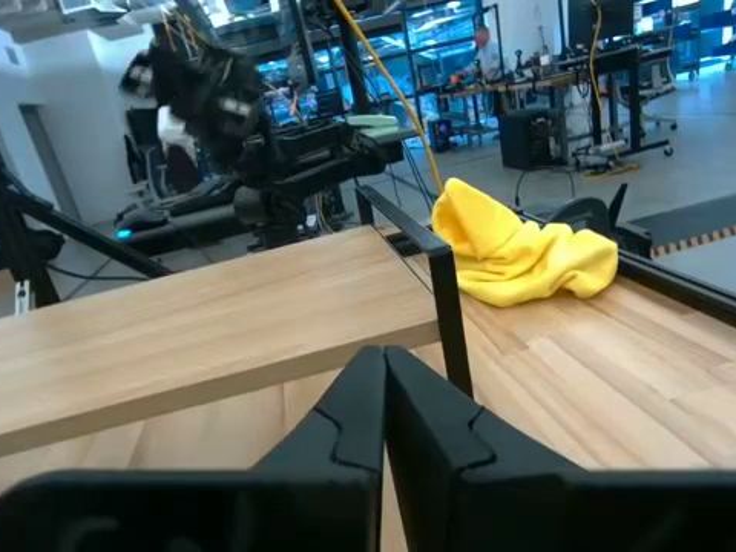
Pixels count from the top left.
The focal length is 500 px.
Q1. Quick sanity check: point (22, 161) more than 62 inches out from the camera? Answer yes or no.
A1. yes

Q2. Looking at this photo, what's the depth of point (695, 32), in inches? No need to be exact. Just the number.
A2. 162

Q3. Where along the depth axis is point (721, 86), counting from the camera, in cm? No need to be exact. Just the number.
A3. 437

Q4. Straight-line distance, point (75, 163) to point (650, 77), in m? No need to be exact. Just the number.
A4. 4.79

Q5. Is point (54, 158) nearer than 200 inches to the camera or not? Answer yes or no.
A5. yes

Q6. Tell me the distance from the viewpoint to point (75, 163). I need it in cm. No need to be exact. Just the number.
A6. 382

